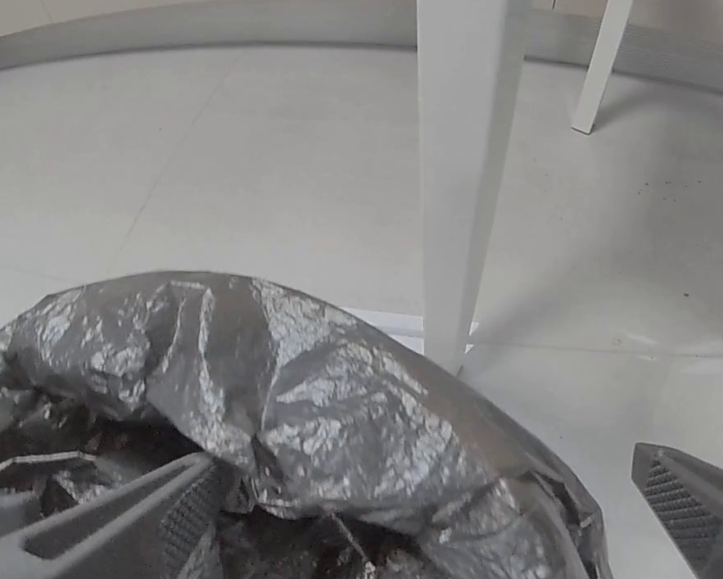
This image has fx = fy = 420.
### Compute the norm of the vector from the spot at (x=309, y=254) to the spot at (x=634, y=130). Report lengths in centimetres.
around 44.4 centimetres

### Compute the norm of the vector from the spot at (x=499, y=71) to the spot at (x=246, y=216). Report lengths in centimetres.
around 40.2 centimetres

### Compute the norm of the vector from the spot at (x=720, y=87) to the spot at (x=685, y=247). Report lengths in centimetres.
around 35.8 centimetres

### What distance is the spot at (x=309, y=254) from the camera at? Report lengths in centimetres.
around 43.1 centimetres

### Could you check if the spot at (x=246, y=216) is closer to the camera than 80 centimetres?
yes

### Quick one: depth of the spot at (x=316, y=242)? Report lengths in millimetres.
around 437 millimetres

